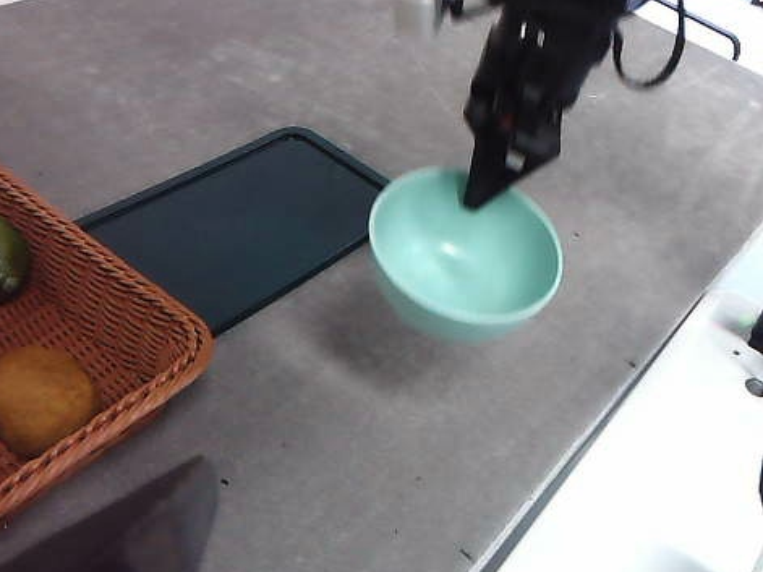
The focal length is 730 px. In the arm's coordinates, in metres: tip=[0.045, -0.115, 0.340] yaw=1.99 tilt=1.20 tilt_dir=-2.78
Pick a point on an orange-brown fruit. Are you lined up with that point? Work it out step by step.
Orange-brown fruit: at (36, 399)
Where the gripper would land if it went straight down: below the image
Offset right in the image ≈ -0.225 m
Offset up in the image ≈ 0.202 m
Image right, in the arm's axes = (cos(yaw), sin(yaw)) = (cos(1.99), sin(1.99)) = (-0.407, 0.913)
Image up, in the arm's axes = (-sin(yaw), cos(yaw)) = (-0.913, -0.407)
Move = offset right × image right + offset up × image up = -0.225 × (-0.407, 0.913) + 0.202 × (-0.913, -0.407) = (-0.093, -0.288) m
Goal = tip + move = (0.045, -0.115) + (-0.093, -0.288) = (-0.048, -0.403) m
Length of the move = √((-0.093)² + (-0.288)²) = 0.303 m
Lined up (within 0.02 m)? 0.303 ≥ 0.02, so no
